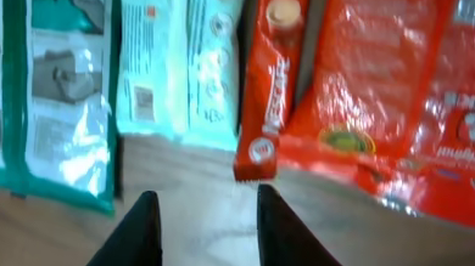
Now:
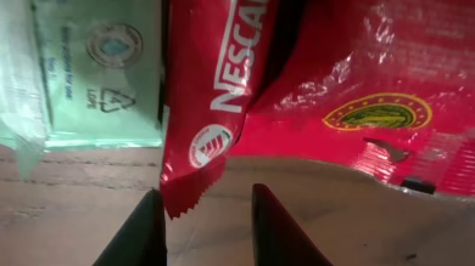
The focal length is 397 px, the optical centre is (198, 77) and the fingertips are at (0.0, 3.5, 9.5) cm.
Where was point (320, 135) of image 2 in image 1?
[322, 154]
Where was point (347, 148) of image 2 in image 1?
[342, 167]
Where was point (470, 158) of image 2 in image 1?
[423, 184]
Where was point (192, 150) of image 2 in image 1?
[250, 149]
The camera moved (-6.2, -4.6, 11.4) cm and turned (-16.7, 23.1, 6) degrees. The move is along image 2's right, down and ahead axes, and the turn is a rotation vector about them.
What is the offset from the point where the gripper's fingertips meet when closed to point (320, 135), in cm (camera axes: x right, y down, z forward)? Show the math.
Same point in image 1: (322, 154)
Lens distortion: small
Without the rotation = (322, 154) rotated by (16.7, -23.1, -6) degrees = (158, 31)
Disparity in x = 158 - 320 = -162 px
Pixels from centre = 158 - 198 = -40 px
Depth = (focal length * move right - pixels from centre * move ahead) / disparity = (397 * (-6.2) - (-40) * 11.4) / (-162) = (-2461.4 - (-456)) / (-162) = -2005.4 / (-162) = 12.4 cm
Right of the camera = (x - centre x) * depth / focal length = (320 - 198) * 12.4 / 397 = 3.8 cm
Down from the camera = (y - centre y) * depth / focal length = (135 - 77) * 12.4 / 397 = 1.8 cm
Offset = (right, down, depth) - fingertips = (3.8, 1.8, 12.4) - (0.0, 3.5, 9.5) = (3.8, -1.7, 2.9) cm
Would the fingertips close on that exact spot? no
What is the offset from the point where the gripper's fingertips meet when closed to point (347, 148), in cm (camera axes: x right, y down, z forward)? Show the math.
Same point in image 1: (342, 167)
Lens distortion: small
Without the rotation = (342, 167) rotated by (16.7, -23.1, -6) degrees = (176, 40)
Disparity in x = 176 - 347 = -171 px
Pixels from centre = 176 - 198 = -22 px
Depth = (focal length * move right - pixels from centre * move ahead) / disparity = (397 * (-6.2) - (-22) * 11.4) / (-171) = (-2461.4 - (-250.8)) / (-171) = -2210.6 / (-171) = 12.9 cm
Right of the camera = (x - centre x) * depth / focal length = (347 - 198) * 12.9 / 397 = 4.8 cm
Down from the camera = (y - centre y) * depth / focal length = (148 - 77) * 12.9 / 397 = 2.3 cm
Offset = (right, down, depth) - fingertips = (4.8, 2.3, 12.9) - (0.0, 3.5, 9.5) = (4.8, -1.2, 3.4) cm
Would the fingertips close on that exact spot? no
